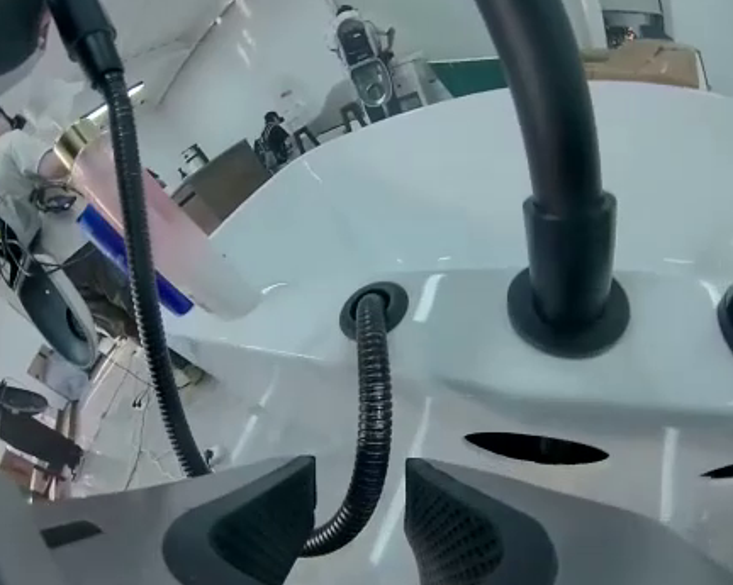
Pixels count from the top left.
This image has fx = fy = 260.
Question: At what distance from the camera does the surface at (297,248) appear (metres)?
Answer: 0.769 m

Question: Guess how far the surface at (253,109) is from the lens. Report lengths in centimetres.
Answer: 357.9 cm

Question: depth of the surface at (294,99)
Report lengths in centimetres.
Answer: 322.0 cm

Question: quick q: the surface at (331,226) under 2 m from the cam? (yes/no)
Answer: Yes

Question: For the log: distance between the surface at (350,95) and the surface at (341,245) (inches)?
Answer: 45.1 in

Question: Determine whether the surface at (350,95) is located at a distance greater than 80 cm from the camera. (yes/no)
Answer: Yes

